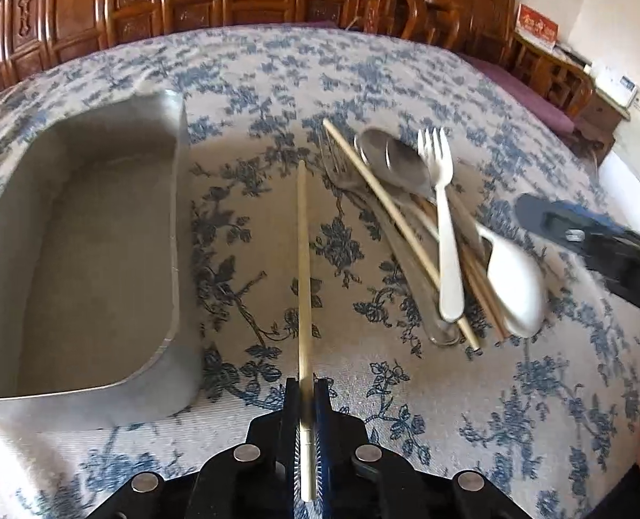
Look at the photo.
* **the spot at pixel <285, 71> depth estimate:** 36.8 centimetres.
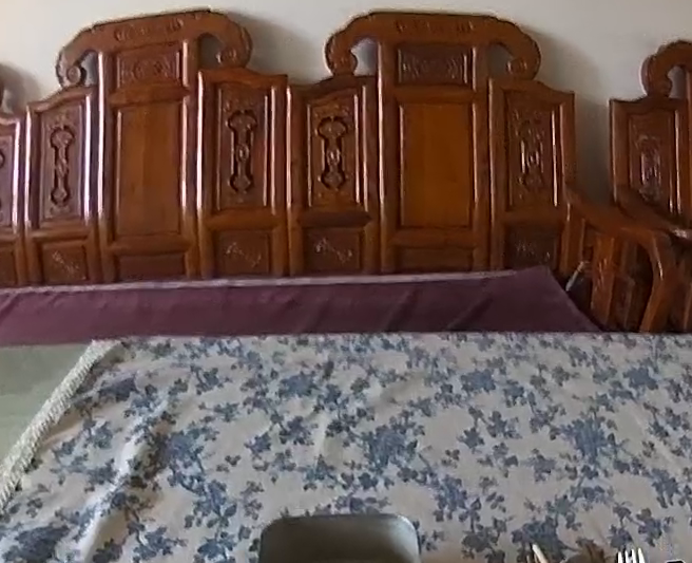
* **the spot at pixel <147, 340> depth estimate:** 95.2 centimetres.
